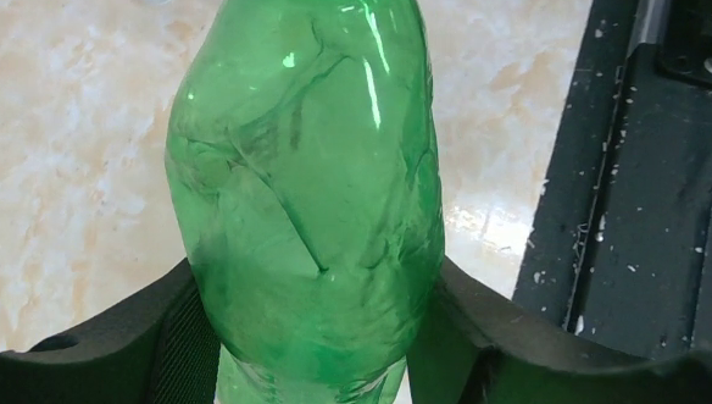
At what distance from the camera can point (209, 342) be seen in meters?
0.11

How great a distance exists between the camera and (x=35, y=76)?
359mm

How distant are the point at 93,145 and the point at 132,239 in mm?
74

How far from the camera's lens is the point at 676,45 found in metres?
0.38

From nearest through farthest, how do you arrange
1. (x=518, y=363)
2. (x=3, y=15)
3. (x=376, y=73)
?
(x=518, y=363)
(x=376, y=73)
(x=3, y=15)

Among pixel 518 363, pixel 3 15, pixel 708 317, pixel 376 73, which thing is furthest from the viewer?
pixel 3 15

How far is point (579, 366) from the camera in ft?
0.21

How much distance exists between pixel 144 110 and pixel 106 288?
0.404 ft

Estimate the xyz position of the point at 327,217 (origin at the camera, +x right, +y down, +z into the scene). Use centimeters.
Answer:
(-0.5, 0.3, 9.3)

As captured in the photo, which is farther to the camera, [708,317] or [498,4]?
[498,4]

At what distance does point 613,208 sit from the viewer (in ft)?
1.15

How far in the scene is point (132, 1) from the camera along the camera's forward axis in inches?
14.95

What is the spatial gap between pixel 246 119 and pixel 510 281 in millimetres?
278

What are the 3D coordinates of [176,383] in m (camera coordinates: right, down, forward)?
(-0.029, 0.029, 0.085)

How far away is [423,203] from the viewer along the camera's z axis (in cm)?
10.3

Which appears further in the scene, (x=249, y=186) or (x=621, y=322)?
(x=621, y=322)

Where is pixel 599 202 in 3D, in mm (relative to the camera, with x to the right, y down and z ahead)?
(157, 0, 354)

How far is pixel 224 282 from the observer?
0.10m

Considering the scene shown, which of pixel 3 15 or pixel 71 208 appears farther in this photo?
pixel 3 15

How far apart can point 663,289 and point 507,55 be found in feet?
0.60

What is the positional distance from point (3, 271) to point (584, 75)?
41.5cm

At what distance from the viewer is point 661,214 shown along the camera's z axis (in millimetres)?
349

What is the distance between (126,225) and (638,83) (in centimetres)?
36.1
